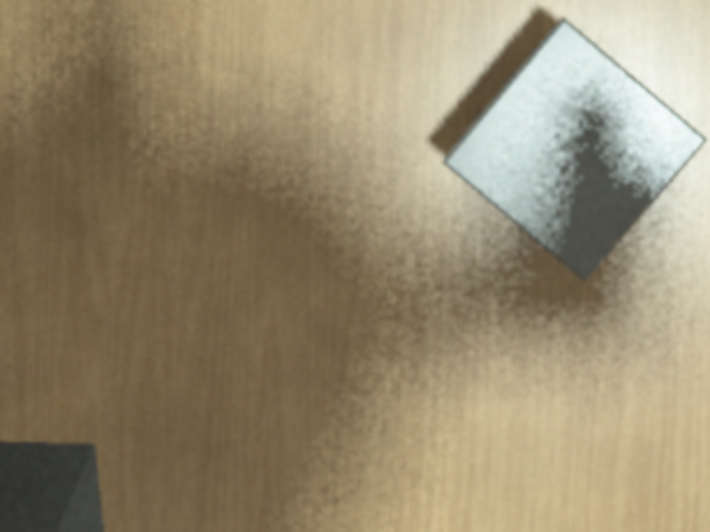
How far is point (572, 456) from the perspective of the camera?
1.269 feet

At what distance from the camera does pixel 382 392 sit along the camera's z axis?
39.0 centimetres

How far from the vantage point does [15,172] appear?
0.391m

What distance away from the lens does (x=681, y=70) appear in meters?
0.367

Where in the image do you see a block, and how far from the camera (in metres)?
[574, 149], 0.328 metres

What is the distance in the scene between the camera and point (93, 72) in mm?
385

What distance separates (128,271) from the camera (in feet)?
1.287
